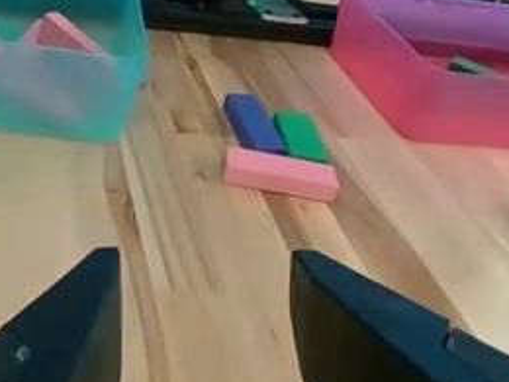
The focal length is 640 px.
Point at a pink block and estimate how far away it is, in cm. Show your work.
Pixel: (259, 171)
Endpoints: (225, 164), (337, 184)
Span in pixels = √((337 - 225)² + (184 - 164)²) = 114 px
Actual span ≈ 7.4 cm
Depth = focal length × actual span / span in pixels = 640 × 7.4 / 114 = 41.5 cm
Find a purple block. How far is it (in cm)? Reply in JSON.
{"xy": [255, 132], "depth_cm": 45.3}
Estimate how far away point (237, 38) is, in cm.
62.4
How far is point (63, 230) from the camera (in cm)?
35.0
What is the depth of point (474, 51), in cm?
69.6
